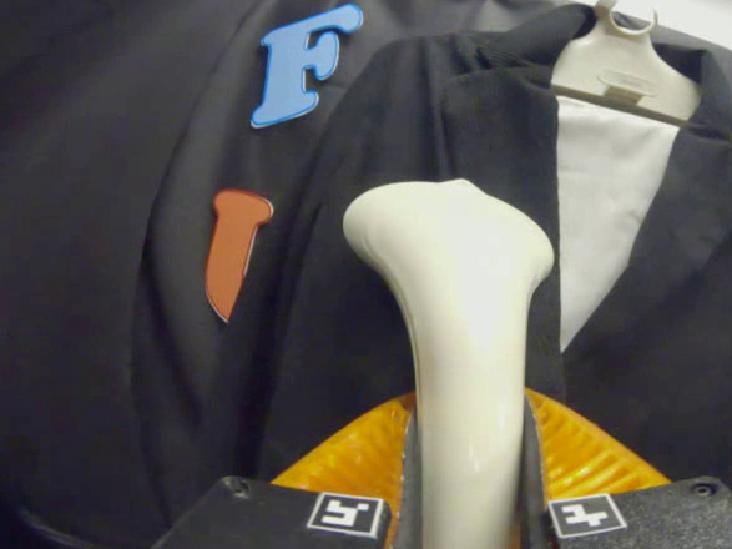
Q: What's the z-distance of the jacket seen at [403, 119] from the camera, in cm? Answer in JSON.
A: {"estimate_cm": 24.1}
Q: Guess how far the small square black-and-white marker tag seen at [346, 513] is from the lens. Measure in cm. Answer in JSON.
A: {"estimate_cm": 7.1}
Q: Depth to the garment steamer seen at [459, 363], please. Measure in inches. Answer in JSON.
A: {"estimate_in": 4.6}
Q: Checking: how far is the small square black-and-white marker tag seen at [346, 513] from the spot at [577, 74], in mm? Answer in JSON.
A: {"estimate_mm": 320}
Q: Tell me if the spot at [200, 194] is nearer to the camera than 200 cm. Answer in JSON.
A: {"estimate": true}
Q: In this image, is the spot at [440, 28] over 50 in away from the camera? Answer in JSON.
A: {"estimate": false}
